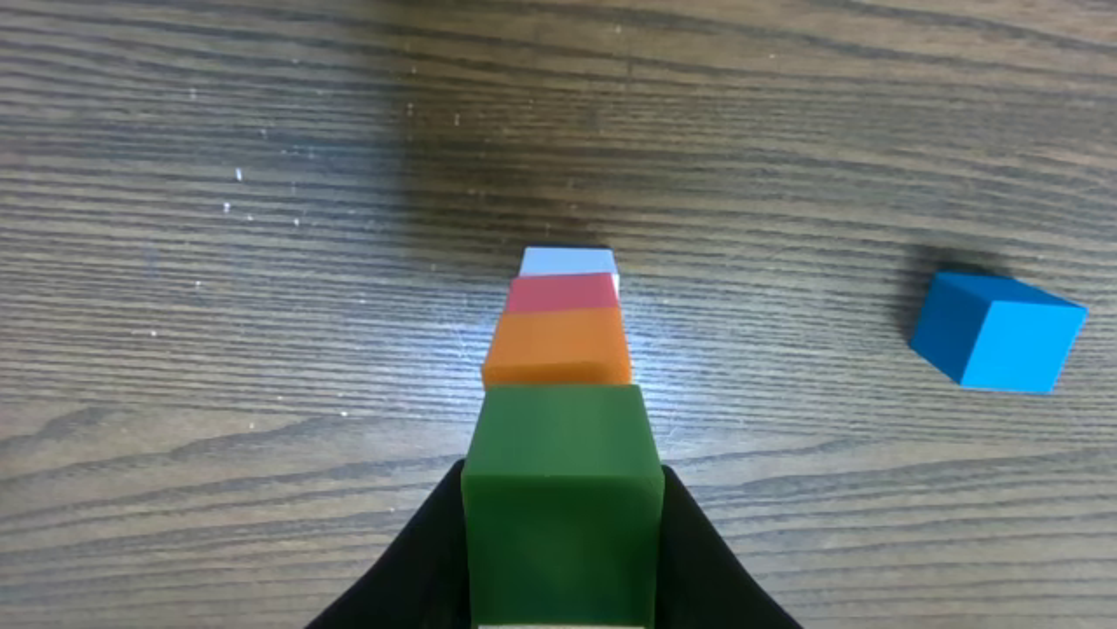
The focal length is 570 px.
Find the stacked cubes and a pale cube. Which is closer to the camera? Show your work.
Stacked cubes: at (559, 341), depth ≈ 10.5 cm
Pale cube: at (571, 264), depth ≈ 15.5 cm
Compare the depths: 10.5 < 15.5
Answer: stacked cubes
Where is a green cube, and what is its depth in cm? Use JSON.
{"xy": [562, 507], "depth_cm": 7.4}
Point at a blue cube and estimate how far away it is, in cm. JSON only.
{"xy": [997, 332], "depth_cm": 15.1}
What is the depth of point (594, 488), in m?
0.074
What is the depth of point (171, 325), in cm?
18.1
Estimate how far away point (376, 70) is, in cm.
15.4
